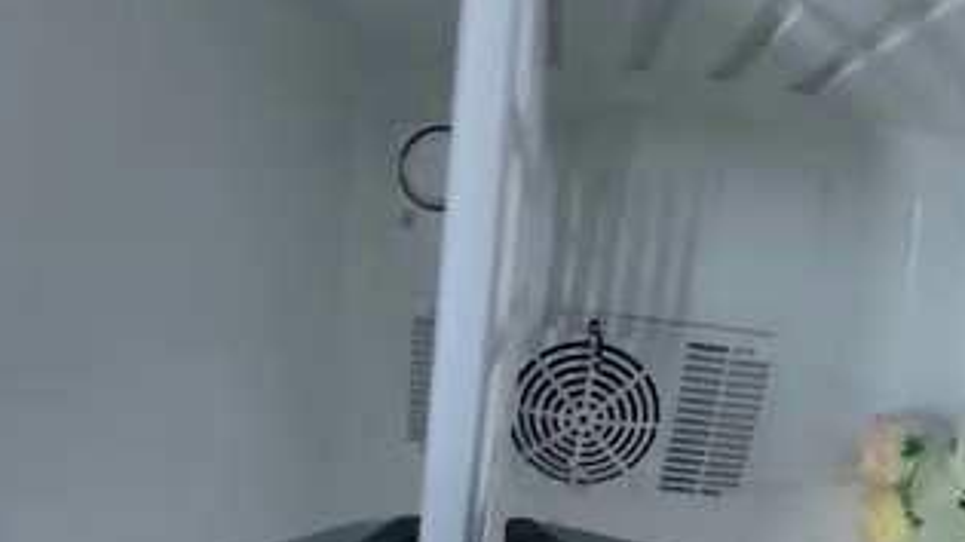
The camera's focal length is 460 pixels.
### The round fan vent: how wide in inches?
About 3.2 in.

